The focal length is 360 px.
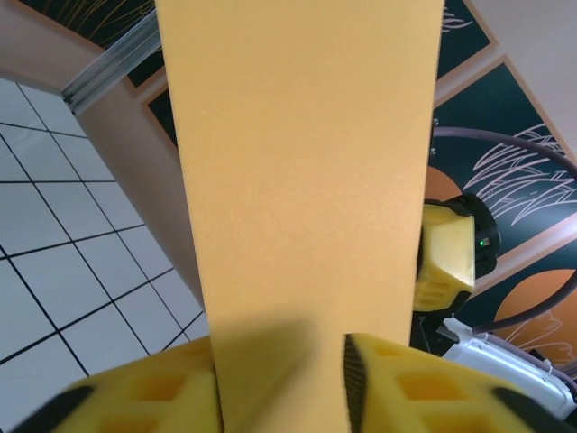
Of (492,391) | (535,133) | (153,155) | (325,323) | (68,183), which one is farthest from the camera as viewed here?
(153,155)

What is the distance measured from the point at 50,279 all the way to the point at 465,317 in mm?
664

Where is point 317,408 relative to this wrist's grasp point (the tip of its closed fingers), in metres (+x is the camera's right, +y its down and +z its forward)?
(0.007, 0.016, 0.000)

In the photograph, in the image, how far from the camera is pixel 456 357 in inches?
12.67

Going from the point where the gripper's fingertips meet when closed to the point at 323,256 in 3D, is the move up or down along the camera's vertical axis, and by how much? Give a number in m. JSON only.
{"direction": "up", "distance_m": 0.025}

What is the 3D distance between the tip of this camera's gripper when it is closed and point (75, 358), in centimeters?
40.1

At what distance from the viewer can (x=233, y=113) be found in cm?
7.1

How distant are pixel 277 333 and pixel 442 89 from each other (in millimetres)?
656

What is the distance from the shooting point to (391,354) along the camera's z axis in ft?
0.251

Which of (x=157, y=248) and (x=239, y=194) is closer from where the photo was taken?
(x=239, y=194)

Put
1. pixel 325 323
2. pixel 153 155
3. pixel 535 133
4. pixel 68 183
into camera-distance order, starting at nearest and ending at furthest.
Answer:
pixel 325 323 → pixel 68 183 → pixel 535 133 → pixel 153 155

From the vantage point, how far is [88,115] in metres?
0.770

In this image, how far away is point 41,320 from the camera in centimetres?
38.5

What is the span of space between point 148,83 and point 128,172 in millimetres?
194

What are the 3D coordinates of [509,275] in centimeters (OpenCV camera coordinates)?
(40.1, 10.2, 63.6)

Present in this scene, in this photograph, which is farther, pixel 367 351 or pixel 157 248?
pixel 157 248

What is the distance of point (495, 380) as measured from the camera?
0.215 feet

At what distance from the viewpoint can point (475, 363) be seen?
33.4 cm

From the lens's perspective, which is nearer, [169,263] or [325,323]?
[325,323]

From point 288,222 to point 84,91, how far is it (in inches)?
32.98

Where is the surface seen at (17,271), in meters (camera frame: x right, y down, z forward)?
(-0.301, 0.059, 0.394)

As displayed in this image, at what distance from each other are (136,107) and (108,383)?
2.612ft

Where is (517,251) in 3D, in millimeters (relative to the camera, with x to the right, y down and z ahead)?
(410, 58, 630)

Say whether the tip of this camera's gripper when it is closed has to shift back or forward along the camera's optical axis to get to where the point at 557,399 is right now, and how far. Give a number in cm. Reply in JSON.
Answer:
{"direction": "forward", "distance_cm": 26.1}

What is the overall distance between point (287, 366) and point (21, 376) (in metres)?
0.374

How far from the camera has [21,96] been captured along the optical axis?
0.579 m

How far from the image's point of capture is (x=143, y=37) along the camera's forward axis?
717mm
